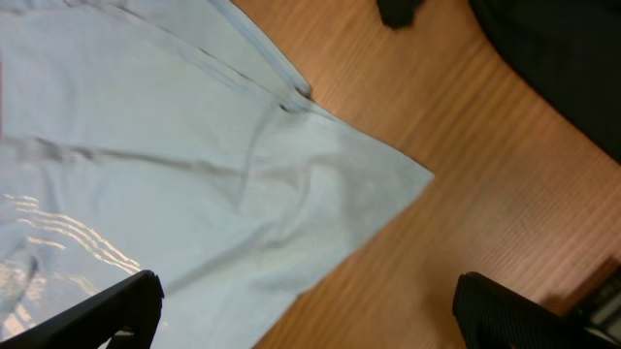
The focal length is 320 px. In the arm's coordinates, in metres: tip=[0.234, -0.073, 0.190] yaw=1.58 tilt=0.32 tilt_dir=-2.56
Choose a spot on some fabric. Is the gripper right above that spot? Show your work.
Fabric: at (184, 174)
Spot straight below the gripper: (347, 177)
Gap right in the image ≈ -0.168 m
Gap up in the image ≈ -0.004 m
Image right, in the arm's axes = (cos(yaw), sin(yaw)) = (cos(1.58), sin(1.58)) = (-0.009, 1.000)
Image up, in the arm's axes = (-sin(yaw), cos(yaw)) = (-1.000, -0.009)
Move = gap right · image right + gap up · image up = -0.168 · (-0.009, 1.000) + (-0.004) · (-1.000, -0.009) = (0.006, -0.168) m
New position = tip + move = (0.234, -0.073) + (0.006, -0.168) = (0.240, -0.241) m
Distance to move = √(0.006² + (-0.168)²) = 0.168 m
Lined up (within 0.02 m)? 0.168 ≥ 0.02, so no
